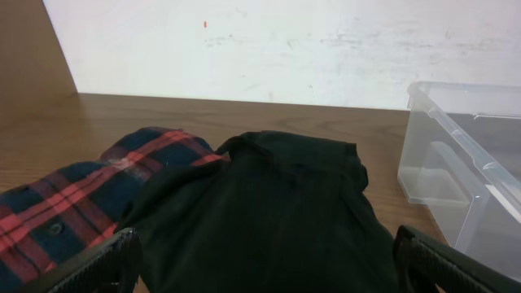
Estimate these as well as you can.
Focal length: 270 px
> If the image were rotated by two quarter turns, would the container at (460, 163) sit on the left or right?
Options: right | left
left
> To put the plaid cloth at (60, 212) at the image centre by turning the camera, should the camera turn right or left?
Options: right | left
left
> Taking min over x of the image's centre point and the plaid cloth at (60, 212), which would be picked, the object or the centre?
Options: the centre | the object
the object
